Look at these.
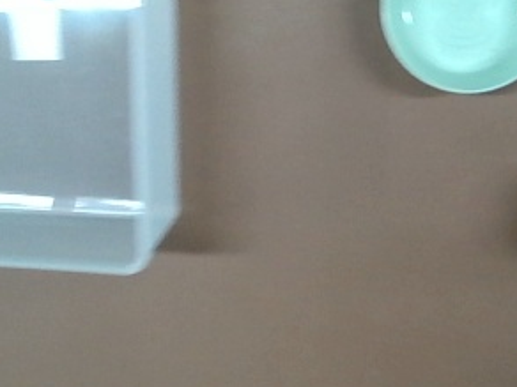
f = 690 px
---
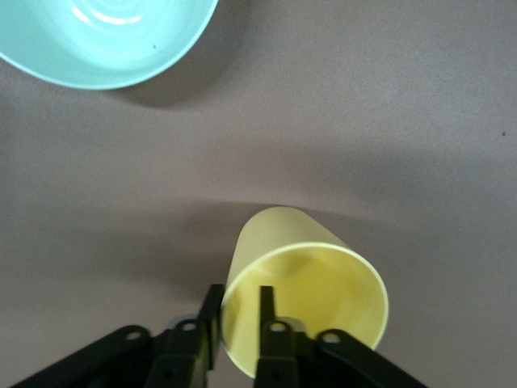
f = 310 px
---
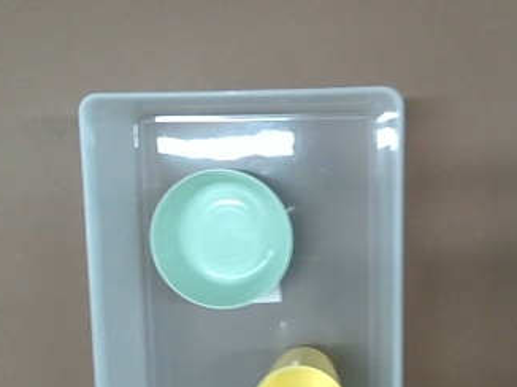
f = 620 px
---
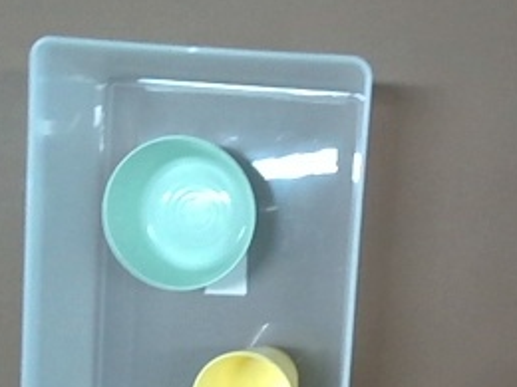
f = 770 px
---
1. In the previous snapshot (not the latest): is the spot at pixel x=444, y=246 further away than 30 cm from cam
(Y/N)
Y
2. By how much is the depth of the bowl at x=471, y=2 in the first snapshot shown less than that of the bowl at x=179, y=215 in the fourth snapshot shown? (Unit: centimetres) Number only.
18.8
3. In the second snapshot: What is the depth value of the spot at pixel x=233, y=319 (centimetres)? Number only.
14.7
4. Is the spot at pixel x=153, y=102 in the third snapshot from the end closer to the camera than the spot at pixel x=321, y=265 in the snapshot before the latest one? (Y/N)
Y
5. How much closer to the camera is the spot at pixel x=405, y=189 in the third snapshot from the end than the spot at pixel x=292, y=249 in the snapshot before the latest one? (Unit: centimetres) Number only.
35.5
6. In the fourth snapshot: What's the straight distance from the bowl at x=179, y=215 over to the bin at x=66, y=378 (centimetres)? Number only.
16.0
